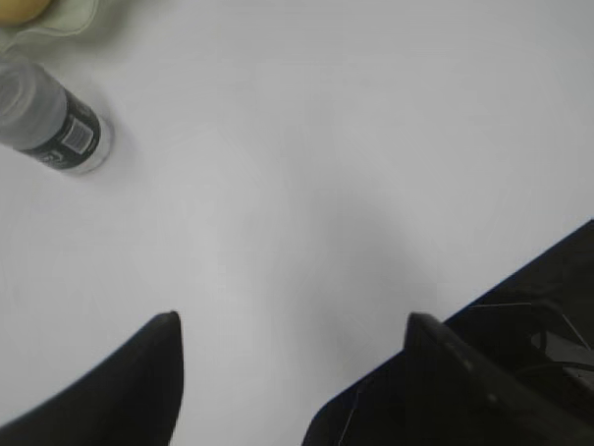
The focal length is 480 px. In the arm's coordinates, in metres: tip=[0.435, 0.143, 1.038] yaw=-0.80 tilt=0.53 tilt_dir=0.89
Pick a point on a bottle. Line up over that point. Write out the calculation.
Bottle: pixel (19, 105)
Going straight down, the gripper lands at: (307, 316)
Error right in the picture ~ -0.179 m
Error up in the picture ~ 0.133 m
Picture right, in the arm's axes = (cos(yaw), sin(yaw)) = (cos(-0.80), sin(-0.80)) = (0.697, -0.717)
Picture up, in the arm's axes = (-sin(yaw), cos(yaw)) = (0.717, 0.697)
Move = error right * picture right + error up * picture up = -0.179 * (0.697, -0.717) + 0.133 * (0.717, 0.697) = (-0.029, 0.221) m
Goal = tip + move = (0.435, 0.143) + (-0.029, 0.221) = (0.406, 0.364) m
Length of the move = sqrt((-0.029)**2 + 0.221**2) = 0.223 m
Lined up before the move (within 0.02 m)? 0.223 >= 0.02, so no
